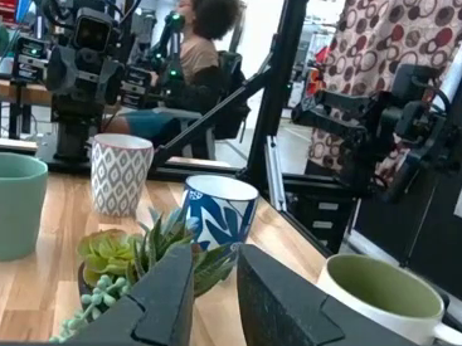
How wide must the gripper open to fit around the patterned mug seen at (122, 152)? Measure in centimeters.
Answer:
7.7 centimeters
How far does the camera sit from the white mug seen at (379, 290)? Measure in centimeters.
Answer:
37.6 centimeters
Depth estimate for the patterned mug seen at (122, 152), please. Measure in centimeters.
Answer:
55.3 centimeters
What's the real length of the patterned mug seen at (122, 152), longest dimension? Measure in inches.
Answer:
4.7 inches
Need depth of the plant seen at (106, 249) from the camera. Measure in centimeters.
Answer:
34.0 centimeters
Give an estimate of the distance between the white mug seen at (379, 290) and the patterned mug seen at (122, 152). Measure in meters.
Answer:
0.349 meters
